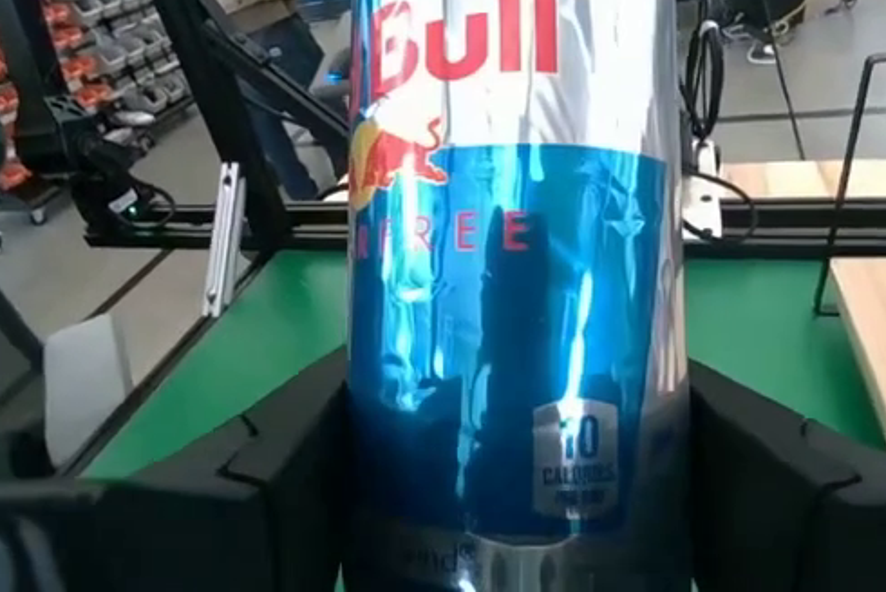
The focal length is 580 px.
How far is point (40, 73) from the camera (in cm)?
62.6
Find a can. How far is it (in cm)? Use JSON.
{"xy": [518, 384], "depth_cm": 7.4}
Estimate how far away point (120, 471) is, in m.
0.420
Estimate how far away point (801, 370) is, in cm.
37.9
